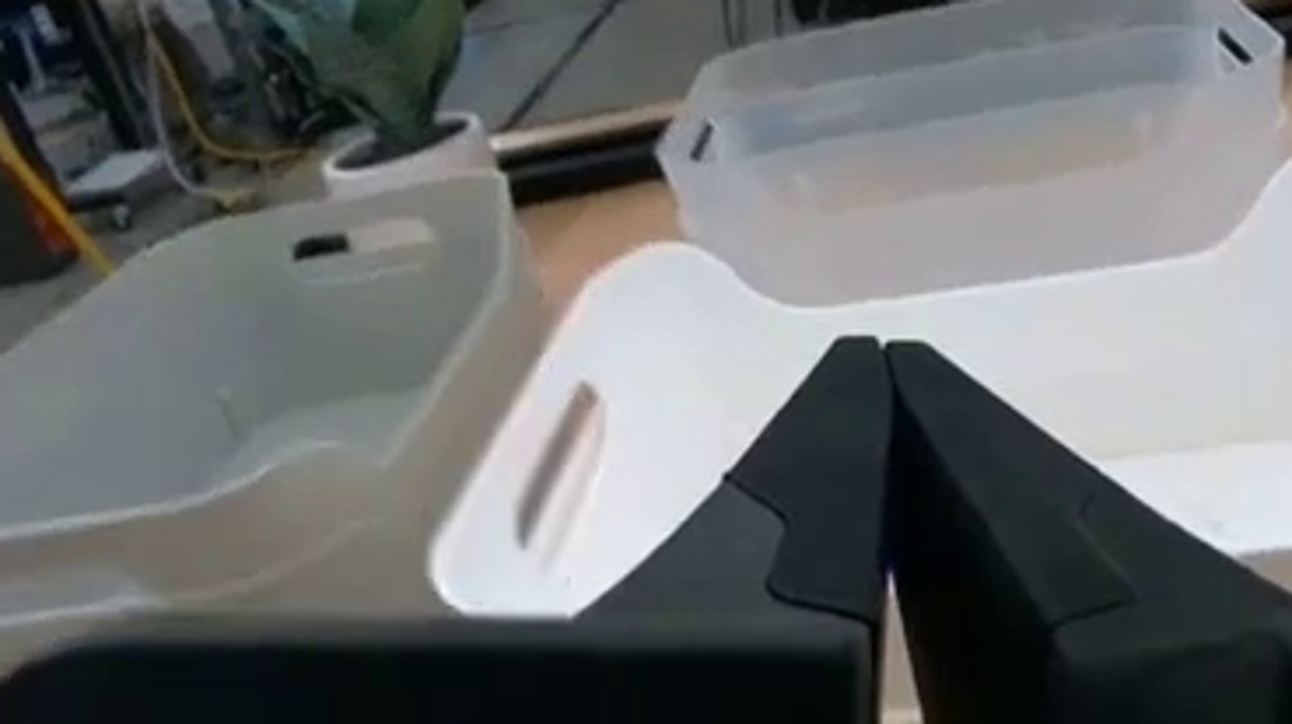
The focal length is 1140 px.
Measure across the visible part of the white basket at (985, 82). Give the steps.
True size ≈ 18.5 cm
Opposite edges: (677, 198), (1280, 89)
Size in pixels = √((1280 − 677)² + (198 − 89)²) = 613 px
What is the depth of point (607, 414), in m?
0.255
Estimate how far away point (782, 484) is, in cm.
7.7
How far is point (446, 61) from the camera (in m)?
0.675
